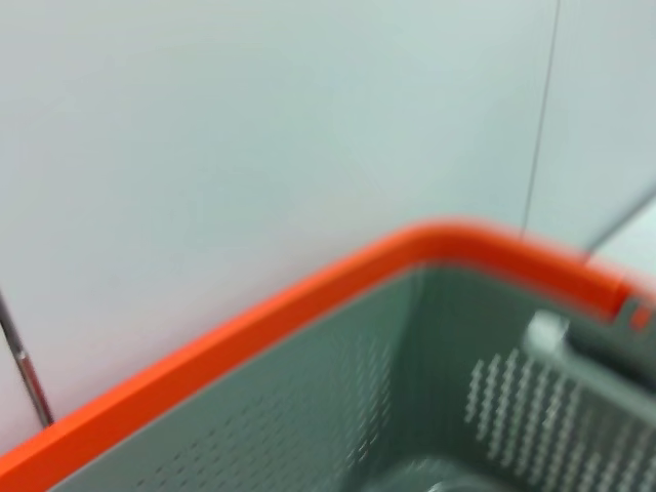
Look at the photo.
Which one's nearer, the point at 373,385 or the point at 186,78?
the point at 186,78
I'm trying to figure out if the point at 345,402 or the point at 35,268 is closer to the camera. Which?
the point at 35,268
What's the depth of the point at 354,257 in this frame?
around 347 mm
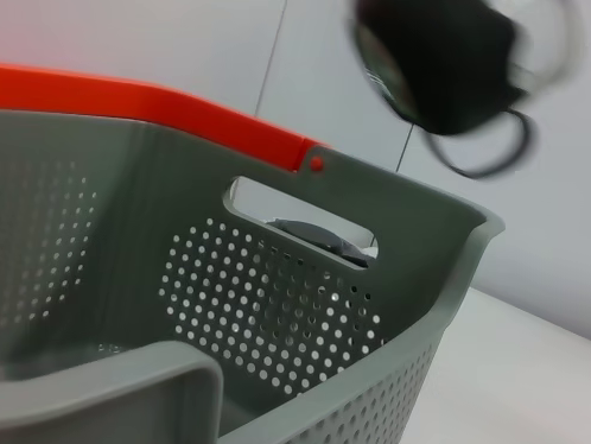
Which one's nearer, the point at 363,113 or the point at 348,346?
the point at 348,346
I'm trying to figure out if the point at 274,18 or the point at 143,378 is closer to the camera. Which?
the point at 143,378
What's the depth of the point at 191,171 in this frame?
around 480 mm
